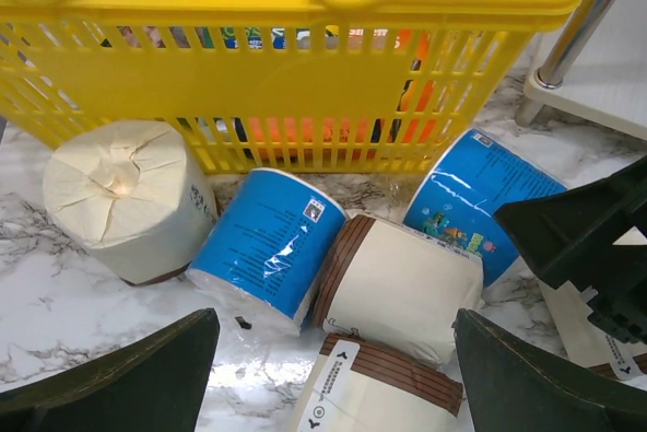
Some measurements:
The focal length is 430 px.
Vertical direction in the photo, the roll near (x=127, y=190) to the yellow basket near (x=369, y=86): up.
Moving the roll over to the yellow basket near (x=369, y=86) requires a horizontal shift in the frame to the right.
